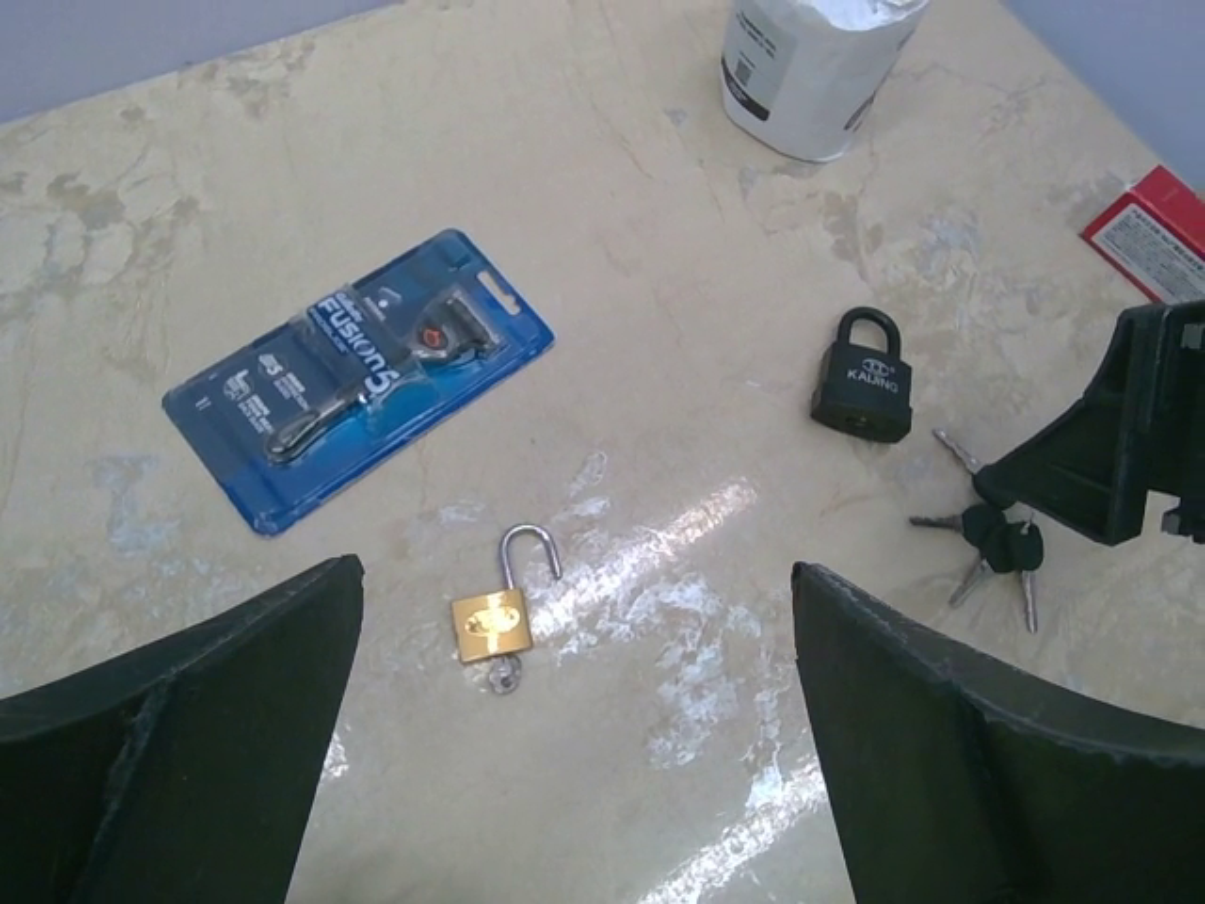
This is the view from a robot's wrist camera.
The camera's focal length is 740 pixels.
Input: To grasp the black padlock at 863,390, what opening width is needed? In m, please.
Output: 0.056 m
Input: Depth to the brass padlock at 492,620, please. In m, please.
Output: 0.368 m
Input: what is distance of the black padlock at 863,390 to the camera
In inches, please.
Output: 16.9 in
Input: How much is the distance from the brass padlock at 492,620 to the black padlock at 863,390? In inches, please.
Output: 9.7 in
